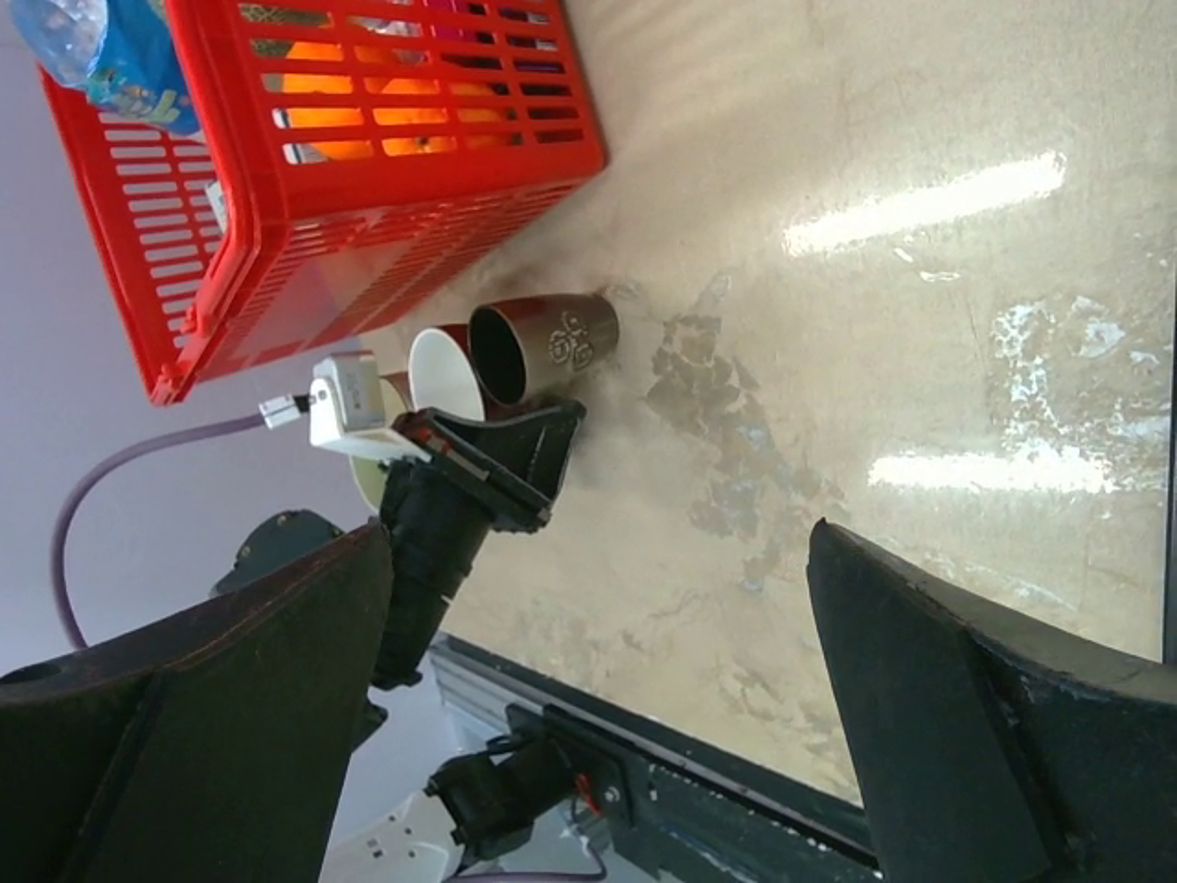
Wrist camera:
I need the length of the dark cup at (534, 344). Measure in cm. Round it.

Around 10 cm, longest side.

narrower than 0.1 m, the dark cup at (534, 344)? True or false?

true

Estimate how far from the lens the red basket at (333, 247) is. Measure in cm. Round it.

Roughly 39 cm from the viewpoint.

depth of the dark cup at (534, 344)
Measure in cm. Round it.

Looks like 44 cm.

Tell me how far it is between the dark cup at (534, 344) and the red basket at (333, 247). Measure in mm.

roughly 124 mm

